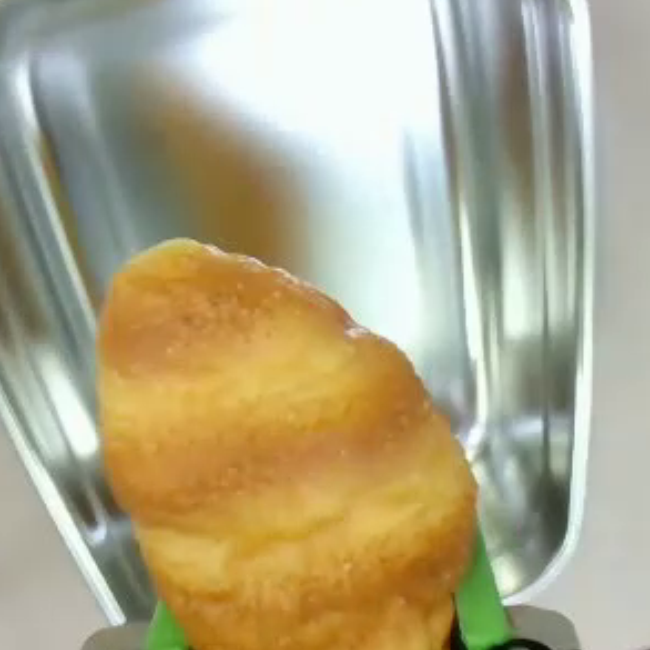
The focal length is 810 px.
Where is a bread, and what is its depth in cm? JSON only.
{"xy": [289, 475], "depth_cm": 10.5}
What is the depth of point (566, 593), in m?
0.311
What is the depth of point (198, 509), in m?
0.106
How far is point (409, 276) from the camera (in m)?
0.216
